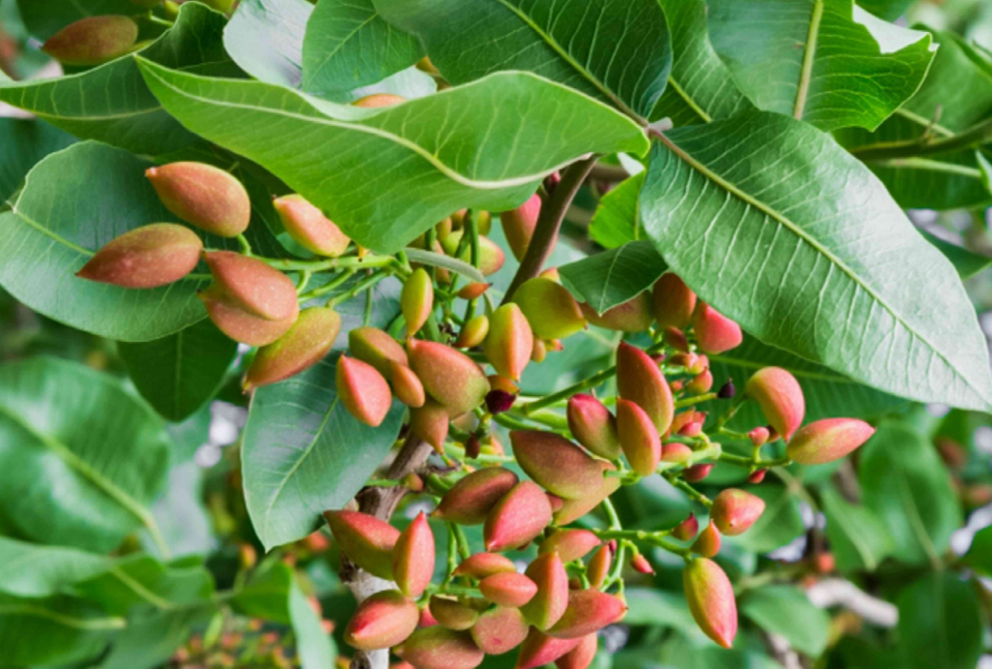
estimated 3D distance, the branch at x=550, y=224 to the red pistachio nut at x=145, y=257 ... 8 cm.
estimated 3D distance, the point at x=742, y=240 to the green leaf at x=401, y=143 ... 7 cm.
estimated 3D distance, the point at x=750, y=67 to the point at x=397, y=134 ... 10 cm.
